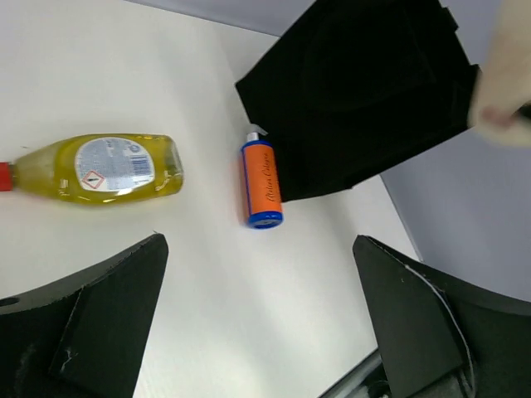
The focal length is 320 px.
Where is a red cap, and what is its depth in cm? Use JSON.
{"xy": [6, 182], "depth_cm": 32.1}
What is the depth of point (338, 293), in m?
0.57
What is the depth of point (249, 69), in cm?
66.6
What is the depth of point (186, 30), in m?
0.60
